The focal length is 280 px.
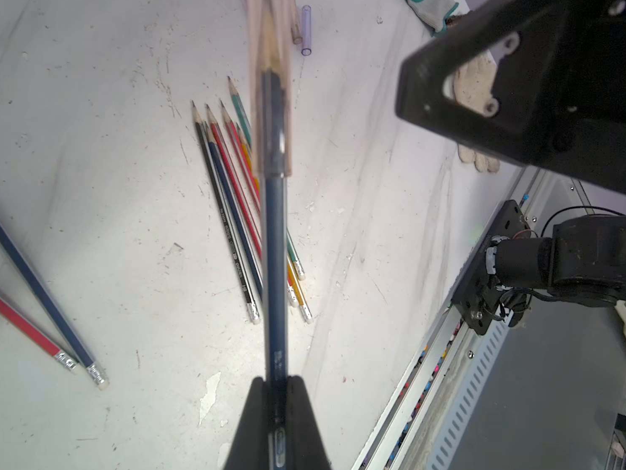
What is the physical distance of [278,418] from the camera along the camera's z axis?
0.253 ft

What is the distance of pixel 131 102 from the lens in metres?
0.209

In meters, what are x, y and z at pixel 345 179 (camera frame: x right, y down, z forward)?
(0.034, -0.057, 0.318)

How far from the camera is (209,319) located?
0.230 m

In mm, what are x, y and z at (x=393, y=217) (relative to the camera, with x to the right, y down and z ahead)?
(93, -20, 352)

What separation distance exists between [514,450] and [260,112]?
57.5 centimetres

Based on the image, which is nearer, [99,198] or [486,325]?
[99,198]

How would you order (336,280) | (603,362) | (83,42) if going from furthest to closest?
(603,362) > (336,280) > (83,42)

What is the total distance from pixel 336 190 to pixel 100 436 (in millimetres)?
279

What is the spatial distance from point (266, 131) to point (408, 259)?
321 mm

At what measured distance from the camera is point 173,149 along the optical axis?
22.3cm

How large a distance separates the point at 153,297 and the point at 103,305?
3.4cm

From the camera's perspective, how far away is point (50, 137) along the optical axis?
0.180m

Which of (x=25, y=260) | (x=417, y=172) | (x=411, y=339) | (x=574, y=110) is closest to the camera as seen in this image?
(x=574, y=110)

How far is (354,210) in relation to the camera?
0.320 m

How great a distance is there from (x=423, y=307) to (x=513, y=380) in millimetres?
217

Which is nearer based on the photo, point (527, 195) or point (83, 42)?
point (83, 42)

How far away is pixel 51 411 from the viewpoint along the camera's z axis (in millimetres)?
171

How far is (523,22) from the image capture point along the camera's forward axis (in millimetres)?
90

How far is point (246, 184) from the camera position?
255 millimetres

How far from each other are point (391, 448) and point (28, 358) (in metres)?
0.350

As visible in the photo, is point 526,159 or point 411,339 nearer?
point 526,159

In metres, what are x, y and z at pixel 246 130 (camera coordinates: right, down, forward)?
(-0.062, -0.091, 0.256)
